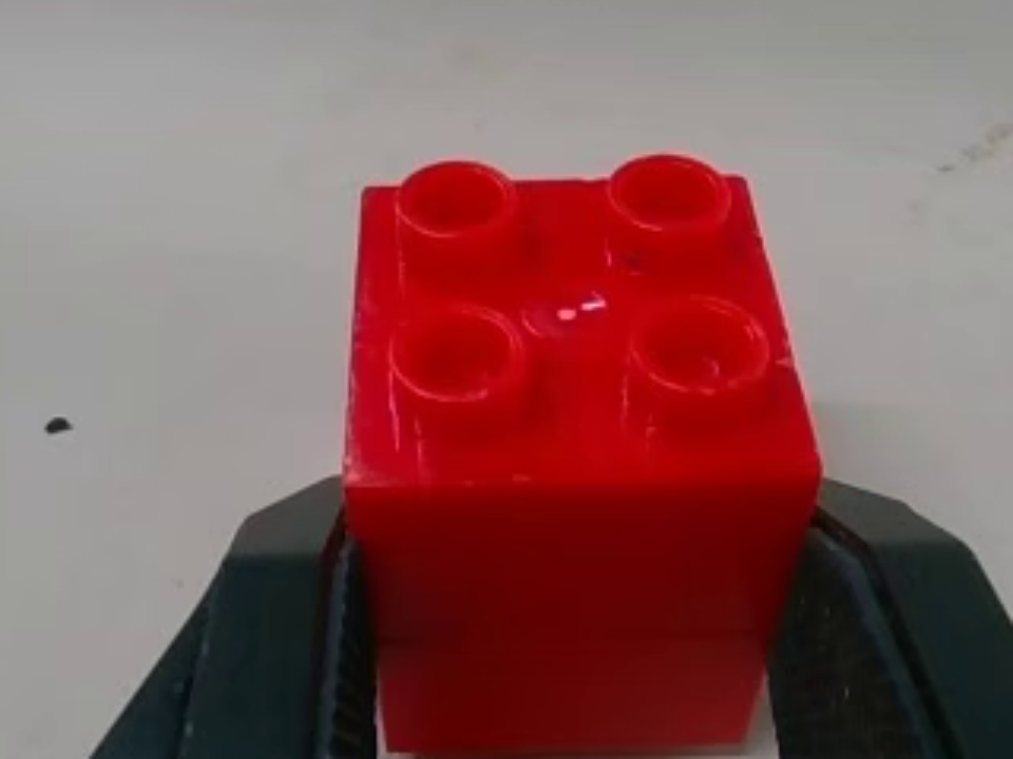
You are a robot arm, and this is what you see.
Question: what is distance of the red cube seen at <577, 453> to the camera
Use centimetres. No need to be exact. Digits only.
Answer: 8

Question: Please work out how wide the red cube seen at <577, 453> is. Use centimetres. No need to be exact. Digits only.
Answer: 3

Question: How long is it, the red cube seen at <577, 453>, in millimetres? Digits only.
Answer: 45

